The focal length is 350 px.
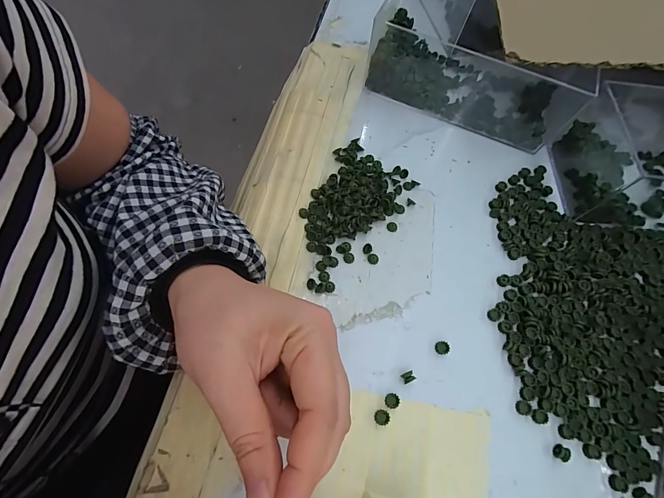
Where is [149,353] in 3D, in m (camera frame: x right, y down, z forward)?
(-0.109, 0.061, 0.209)

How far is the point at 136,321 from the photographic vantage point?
0.649 feet

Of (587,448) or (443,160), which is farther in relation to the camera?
(443,160)

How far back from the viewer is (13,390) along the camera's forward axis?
18.7 cm

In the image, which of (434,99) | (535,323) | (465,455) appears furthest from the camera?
(434,99)

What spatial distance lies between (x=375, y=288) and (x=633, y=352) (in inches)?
7.21

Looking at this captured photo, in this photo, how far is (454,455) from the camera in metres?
0.222

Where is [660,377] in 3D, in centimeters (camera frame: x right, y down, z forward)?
(22.3, 8.7, 24.9)

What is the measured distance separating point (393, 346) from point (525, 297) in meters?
0.106

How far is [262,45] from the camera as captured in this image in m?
1.437

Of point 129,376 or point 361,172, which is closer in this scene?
point 361,172

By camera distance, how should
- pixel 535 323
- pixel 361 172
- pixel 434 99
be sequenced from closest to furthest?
1. pixel 535 323
2. pixel 361 172
3. pixel 434 99

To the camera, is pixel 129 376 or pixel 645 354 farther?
pixel 129 376

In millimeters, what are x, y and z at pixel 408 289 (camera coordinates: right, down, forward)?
(55, 29, 260)

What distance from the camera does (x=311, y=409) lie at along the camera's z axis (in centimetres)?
14.7

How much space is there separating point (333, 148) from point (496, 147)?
0.150 metres

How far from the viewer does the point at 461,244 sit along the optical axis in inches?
11.03

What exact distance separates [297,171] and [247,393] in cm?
17.7

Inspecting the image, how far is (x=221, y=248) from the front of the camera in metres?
0.201

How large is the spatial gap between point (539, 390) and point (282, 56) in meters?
1.565

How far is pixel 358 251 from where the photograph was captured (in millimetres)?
268

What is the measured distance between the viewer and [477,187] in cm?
30.2

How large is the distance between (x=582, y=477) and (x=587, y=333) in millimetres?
89
